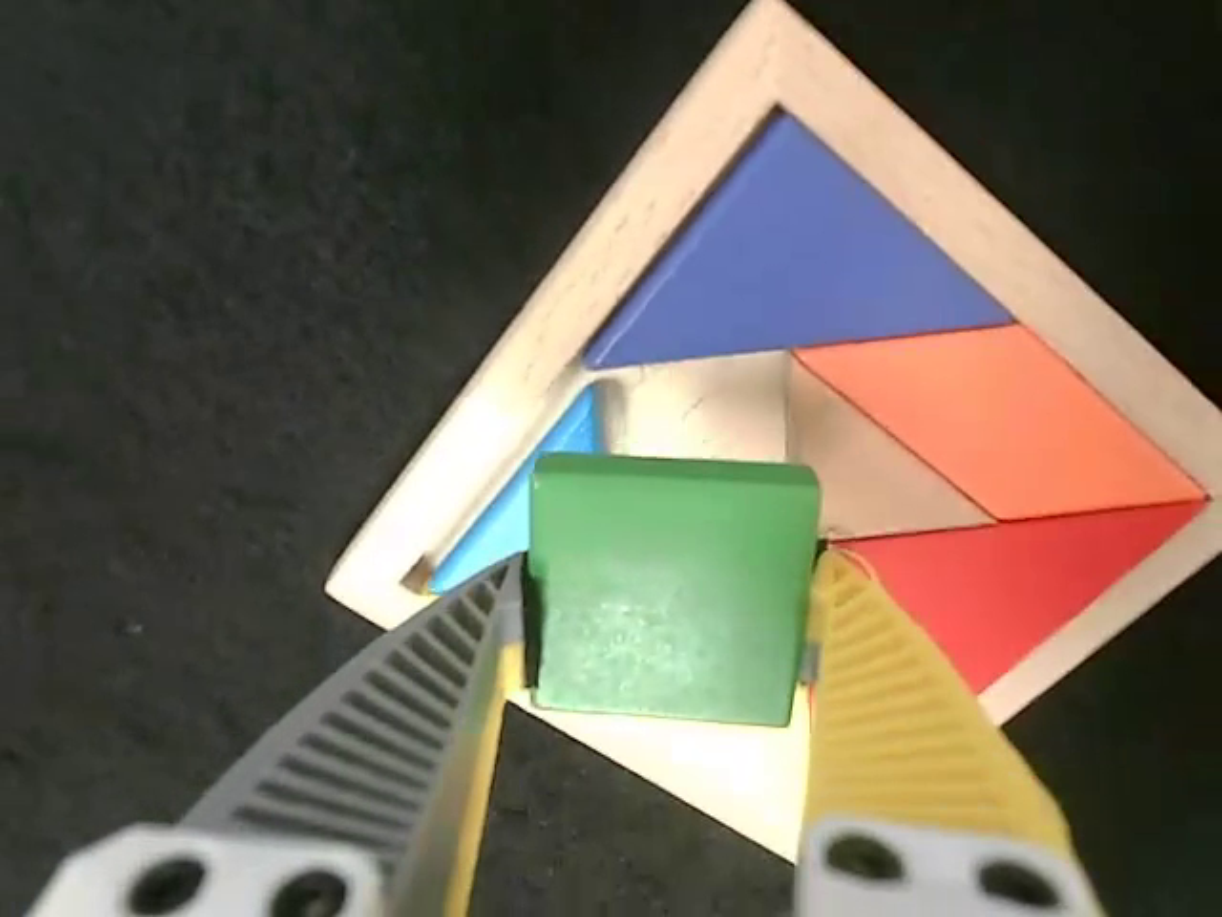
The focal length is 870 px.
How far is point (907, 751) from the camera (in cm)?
8.7
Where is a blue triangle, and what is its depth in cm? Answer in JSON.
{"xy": [795, 256], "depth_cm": 12.9}
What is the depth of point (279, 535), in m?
0.154
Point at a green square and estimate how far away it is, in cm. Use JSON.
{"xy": [669, 562], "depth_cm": 11.6}
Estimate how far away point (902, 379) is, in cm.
13.6
